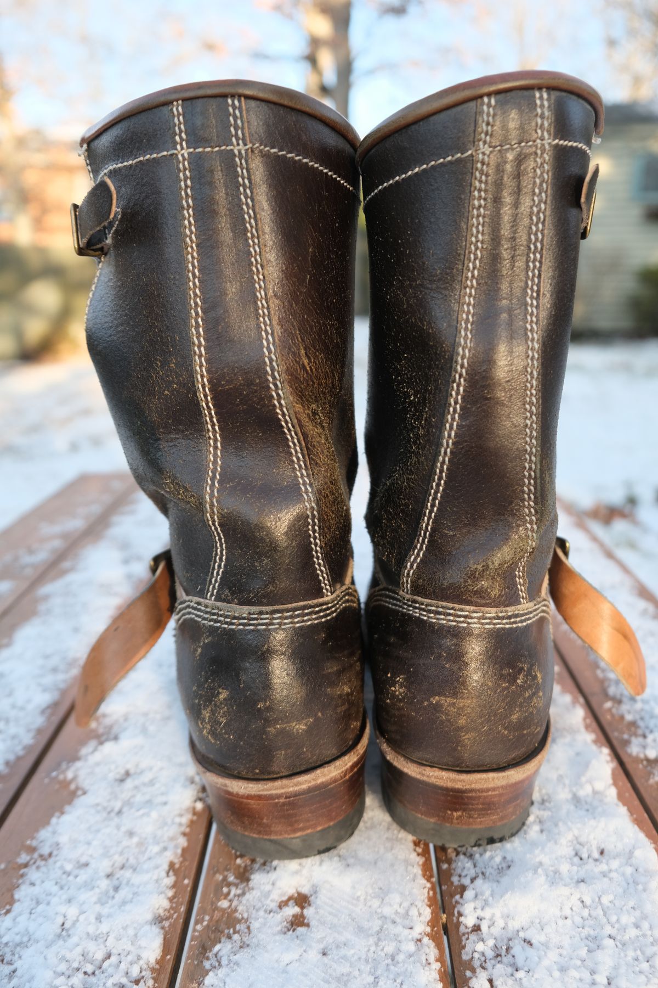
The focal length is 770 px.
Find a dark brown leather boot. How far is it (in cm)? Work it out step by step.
Location: (240, 432)
Endpoints: (204, 88), (287, 853)
Span in the image = sqrt((287 - 204)^2 + (853 - 88)^2) = 769 px
Actual span: about 30.4 cm
Depth = focal length * actual span / span in the image = 770 * 30.4 / 769 = 30.4 cm
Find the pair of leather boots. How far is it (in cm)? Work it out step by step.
Location: (286, 439)
Endpoints: (328, 108), (351, 831)
Span in the image = sqrt((351 - 328)^2 + (831 - 108)^2) = 723 px
Actual span: about 28.6 cm
Depth = focal length * actual span / span in the image = 770 * 28.6 / 723 = 30.5 cm
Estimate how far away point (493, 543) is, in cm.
30.7
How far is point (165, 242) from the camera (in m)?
0.285
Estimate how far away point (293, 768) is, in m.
0.312
